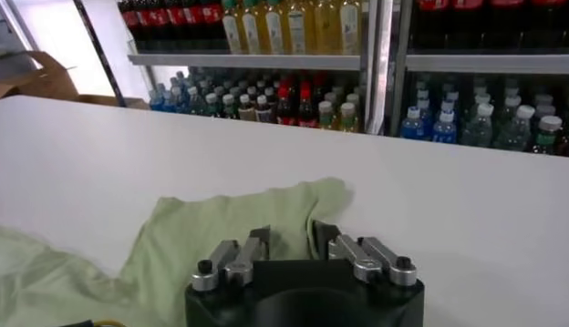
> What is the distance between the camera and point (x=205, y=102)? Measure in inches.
44.5 inches.
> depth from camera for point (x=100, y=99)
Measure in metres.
Somewhere near 2.458 metres.
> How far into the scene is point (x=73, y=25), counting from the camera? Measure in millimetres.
It's about 2173 millimetres away.
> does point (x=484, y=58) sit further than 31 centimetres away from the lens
yep
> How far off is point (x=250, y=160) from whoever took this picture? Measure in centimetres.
Approximately 31.1 centimetres.
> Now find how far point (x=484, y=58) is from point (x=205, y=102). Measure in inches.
That's roughly 34.4 inches.
